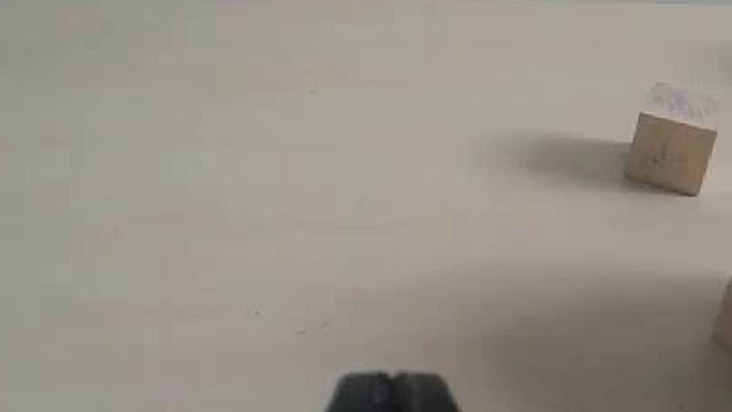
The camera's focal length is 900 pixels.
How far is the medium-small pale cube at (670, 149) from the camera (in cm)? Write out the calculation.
Real span ≈ 5.2 cm
Opposite edges: (661, 187), (686, 91)
Span in pixels = √((686 − 661)² + (187 − 91)²) = 99 px
Distance from the camera = focal length × real span ÷ span in pixels = 900 × 5.2 ÷ 99 = 47.3 cm
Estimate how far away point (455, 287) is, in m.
0.404
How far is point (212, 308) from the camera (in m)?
0.387
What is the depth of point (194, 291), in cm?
39.5
